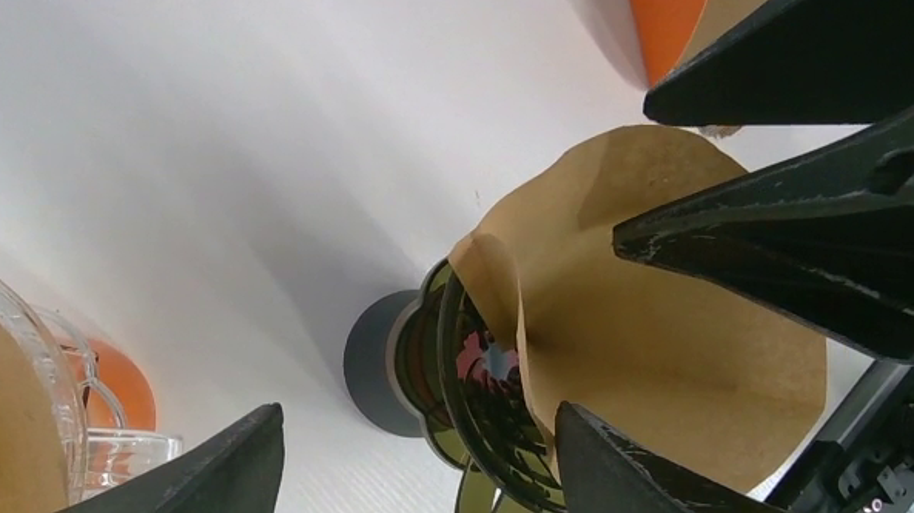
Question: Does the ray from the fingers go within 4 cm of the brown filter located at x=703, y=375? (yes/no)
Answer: no

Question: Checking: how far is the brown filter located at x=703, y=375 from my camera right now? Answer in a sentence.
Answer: In this image, the depth of the brown filter located at x=703, y=375 is roughly 18.9 cm.

